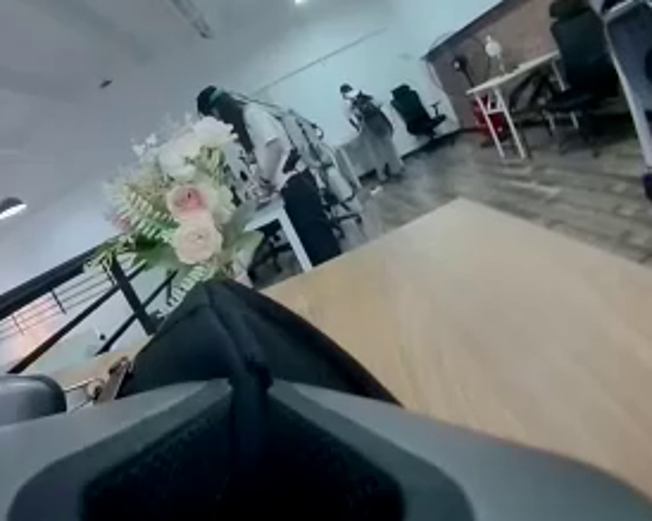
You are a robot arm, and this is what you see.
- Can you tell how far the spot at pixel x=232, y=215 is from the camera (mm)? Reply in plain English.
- The depth of the spot at pixel x=232, y=215 is 324 mm.
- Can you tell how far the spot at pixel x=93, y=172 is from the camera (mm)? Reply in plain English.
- The depth of the spot at pixel x=93, y=172 is 4769 mm.
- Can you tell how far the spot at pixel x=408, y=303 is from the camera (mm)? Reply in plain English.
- The depth of the spot at pixel x=408, y=303 is 466 mm.
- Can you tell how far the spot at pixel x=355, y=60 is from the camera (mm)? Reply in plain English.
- The depth of the spot at pixel x=355, y=60 is 4901 mm.
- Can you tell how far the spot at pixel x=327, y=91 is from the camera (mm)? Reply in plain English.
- The depth of the spot at pixel x=327, y=91 is 5050 mm.
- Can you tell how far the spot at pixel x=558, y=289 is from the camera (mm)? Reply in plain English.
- The depth of the spot at pixel x=558, y=289 is 353 mm.
